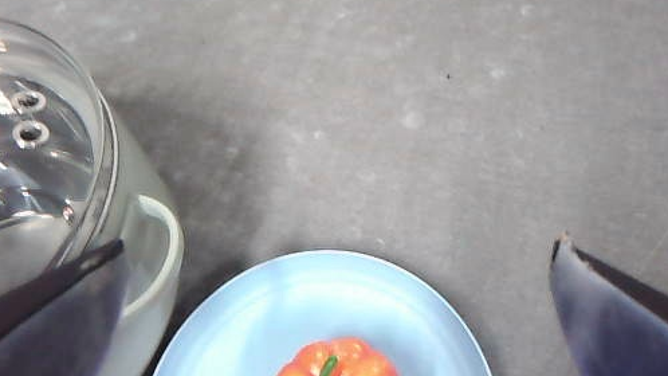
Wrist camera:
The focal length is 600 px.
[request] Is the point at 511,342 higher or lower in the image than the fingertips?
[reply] Lower
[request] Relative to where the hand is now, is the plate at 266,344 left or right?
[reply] Left
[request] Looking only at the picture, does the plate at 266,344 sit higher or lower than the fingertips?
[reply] Lower
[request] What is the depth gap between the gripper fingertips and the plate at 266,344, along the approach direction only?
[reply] 19.3 cm
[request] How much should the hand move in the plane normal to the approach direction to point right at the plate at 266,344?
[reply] Left 4.7 cm / down 18.6 cm
